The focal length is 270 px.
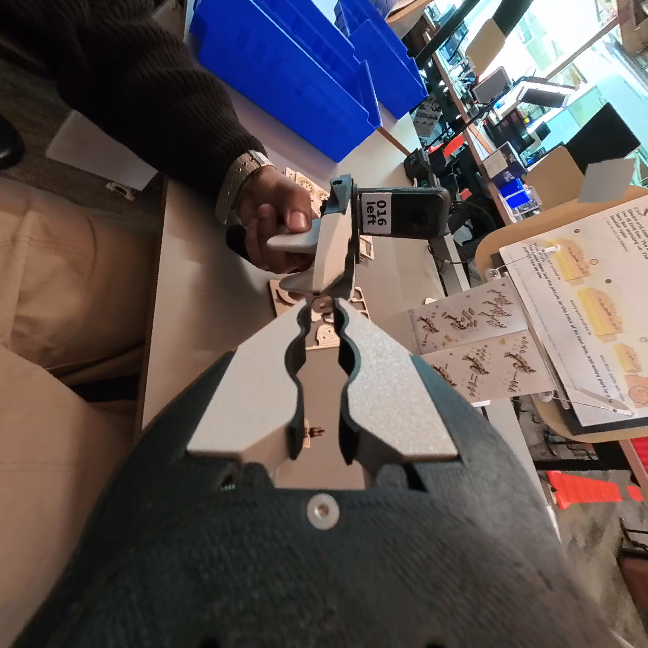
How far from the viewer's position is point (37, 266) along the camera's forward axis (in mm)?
268

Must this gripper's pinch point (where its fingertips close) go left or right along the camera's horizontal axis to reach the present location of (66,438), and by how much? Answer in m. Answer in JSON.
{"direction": "left", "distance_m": 0.227}

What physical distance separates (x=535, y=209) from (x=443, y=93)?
1.372 m

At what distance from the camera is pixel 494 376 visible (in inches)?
15.90

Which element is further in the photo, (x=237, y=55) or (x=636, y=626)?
(x=636, y=626)

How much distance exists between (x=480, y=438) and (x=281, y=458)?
51mm

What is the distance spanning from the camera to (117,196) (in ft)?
3.146

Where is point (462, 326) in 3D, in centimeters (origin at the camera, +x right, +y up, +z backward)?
(22.5, -0.4, -44.2)

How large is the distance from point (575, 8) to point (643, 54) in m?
1.241

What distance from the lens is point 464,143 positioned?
9.451ft

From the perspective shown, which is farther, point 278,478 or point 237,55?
point 237,55

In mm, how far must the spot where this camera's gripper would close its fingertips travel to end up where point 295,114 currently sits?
450

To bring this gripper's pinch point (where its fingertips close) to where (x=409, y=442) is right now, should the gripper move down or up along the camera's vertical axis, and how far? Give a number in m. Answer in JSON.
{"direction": "down", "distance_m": 0.043}

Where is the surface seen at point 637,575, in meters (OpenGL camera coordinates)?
(3.092, -2.483, -2.682)

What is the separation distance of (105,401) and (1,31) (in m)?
0.366

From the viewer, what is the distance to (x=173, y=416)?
0.236 feet

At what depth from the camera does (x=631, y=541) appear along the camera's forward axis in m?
3.165

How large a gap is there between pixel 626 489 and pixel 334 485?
10.770 ft

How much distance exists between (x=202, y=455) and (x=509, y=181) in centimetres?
233.8

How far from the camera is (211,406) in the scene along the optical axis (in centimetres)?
7.5

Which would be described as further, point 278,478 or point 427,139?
point 427,139

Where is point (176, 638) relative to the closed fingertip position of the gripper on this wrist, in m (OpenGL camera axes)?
(-0.020, -0.057, 0.116)

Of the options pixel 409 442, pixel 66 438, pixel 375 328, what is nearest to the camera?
pixel 409 442

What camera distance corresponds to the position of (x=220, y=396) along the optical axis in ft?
0.255

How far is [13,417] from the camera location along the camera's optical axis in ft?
0.726

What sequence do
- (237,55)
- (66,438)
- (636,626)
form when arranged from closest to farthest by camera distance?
(66,438) < (237,55) < (636,626)

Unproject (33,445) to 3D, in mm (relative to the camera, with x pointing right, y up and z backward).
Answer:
(-238, -99, -223)
